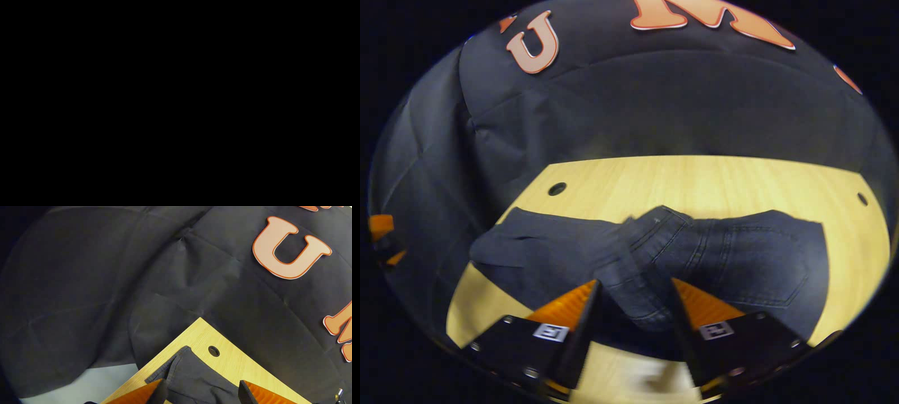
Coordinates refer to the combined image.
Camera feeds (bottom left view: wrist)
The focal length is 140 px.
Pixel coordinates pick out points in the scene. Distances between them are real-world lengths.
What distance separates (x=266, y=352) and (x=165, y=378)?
568 mm

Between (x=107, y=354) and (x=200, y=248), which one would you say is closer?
(x=200, y=248)

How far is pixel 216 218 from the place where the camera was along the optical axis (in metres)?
0.518

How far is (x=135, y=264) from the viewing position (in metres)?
0.536

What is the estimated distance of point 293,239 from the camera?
0.409m

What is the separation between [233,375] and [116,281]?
2.061ft

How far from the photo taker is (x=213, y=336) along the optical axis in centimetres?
63.4

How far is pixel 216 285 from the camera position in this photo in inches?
27.92

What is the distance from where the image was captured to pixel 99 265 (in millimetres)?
412

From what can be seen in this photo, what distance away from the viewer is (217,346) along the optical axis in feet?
1.912

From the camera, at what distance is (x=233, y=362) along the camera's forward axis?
1.743ft

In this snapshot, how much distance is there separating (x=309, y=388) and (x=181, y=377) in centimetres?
84.7

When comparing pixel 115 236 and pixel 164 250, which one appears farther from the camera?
pixel 164 250

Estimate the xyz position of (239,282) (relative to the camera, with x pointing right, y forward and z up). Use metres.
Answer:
(0.305, 0.648, 0.134)

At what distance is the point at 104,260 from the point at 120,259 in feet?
0.219

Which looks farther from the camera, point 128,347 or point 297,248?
point 128,347

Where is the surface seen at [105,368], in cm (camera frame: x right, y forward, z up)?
(-60.8, 95.1, -54.7)
